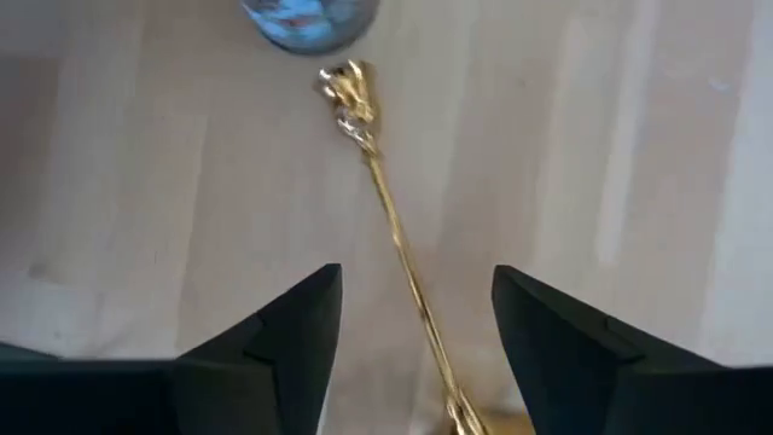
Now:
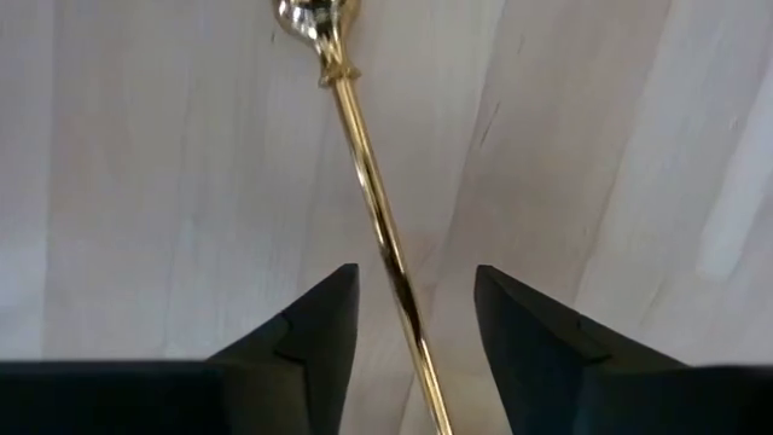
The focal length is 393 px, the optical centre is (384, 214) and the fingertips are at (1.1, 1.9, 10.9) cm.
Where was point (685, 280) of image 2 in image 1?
[588, 268]
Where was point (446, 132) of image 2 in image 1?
[430, 190]
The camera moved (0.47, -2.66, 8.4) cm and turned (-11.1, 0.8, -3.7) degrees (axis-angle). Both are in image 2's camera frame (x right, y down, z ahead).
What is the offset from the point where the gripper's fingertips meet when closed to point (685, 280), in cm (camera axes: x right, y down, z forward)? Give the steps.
Same point in image 1: (588, 268)
Lens distortion: small
With the camera's turn undone = (588, 268) rotated by (11.1, -0.8, 3.7) degrees = (578, 204)
Disparity in x = 578 - 685 = -107 px
Pixels from centre = 578 - 384 = 194 px
Depth = (focal length · move right - pixels from centre · move ahead) / disparity = (393 · 0.47 - 194 · 8.4) / (-107) = (184.71 - 1629.6) / (-107) = -1444.89 / (-107) = 13.5 cm
Right of the camera ≈ 10.5 cm
Down from the camera ≈ 2.3 cm
From the fingertips = (right, down, depth) - fingertips = (10.5, 2.3, 13.5) - (1.1, 1.9, 10.9) = (9.4, 0.4, 2.6) cm
Between the fingers? no
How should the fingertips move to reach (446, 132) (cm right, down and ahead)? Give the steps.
Same point in image 1: (430, 190)
Lens distortion: small
With the camera's turn undone = (430, 190) rotated by (11.1, -0.8, 3.7) degrees = (430, 115)
Disparity in y = 115 - 132 = -17 px
Pixels from centre = 115 - 214 = -99 px
Depth = (focal length · move down - pixels from centre · move ahead) / disparity = (393 · (-2.66) - (-99) · 8.4) / (-17) = (-1045.38 - (-831.6)) / (-17) = -213.78 / (-17) = 12.6 cm
Right of the camera = (x - centre x) · depth / focal length = (446 - 384) · 12.6 / 393 = 2.0 cm
Down from the camera = (y - centre y) · depth / focal length = (132 - 214) · 12.6 / 393 = -2.6 cm
From the fingertips = (right, down, depth) - fingertips = (2.0, -2.6, 12.6) - (1.1, 1.9, 10.9) = (0.9, -4.5, 1.7) cm
Between the fingers? no
